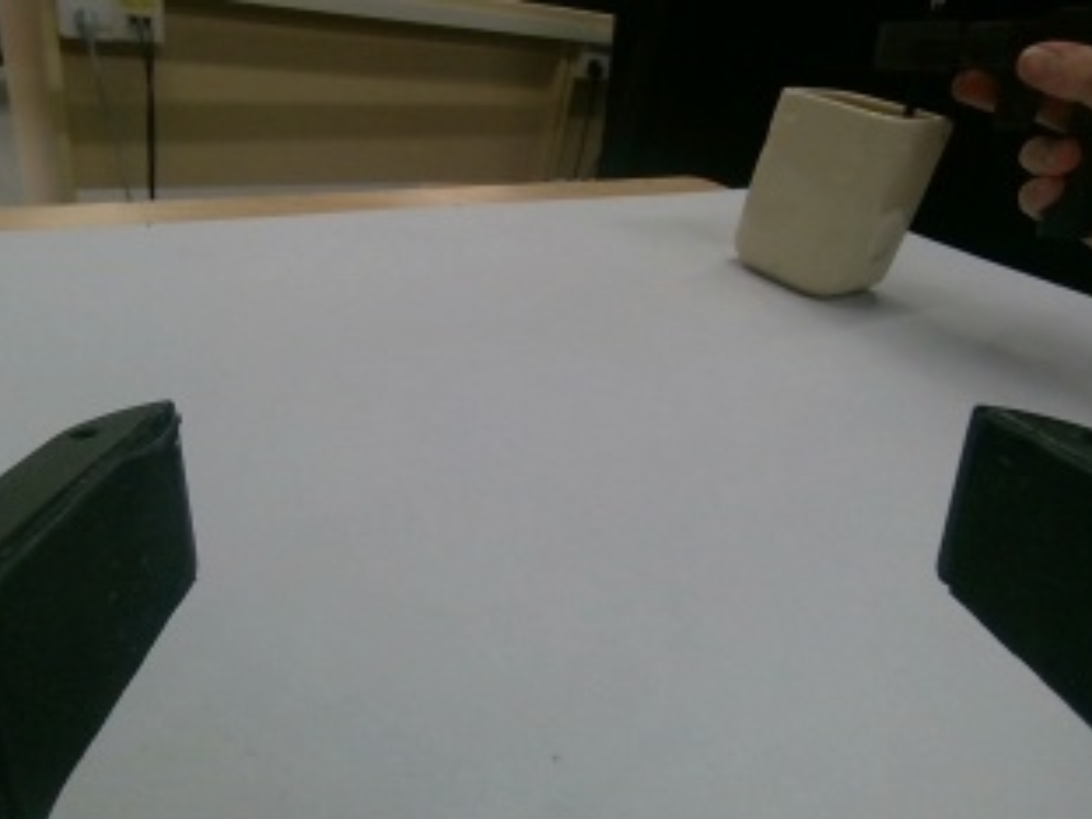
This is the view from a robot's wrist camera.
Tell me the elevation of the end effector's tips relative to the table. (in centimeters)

8.6cm

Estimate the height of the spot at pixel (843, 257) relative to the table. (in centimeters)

2.9cm

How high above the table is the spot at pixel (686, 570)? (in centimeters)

0.0cm

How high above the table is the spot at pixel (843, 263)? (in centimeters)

2.5cm

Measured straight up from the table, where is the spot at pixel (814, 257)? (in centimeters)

2.4cm

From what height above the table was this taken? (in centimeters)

15.0cm

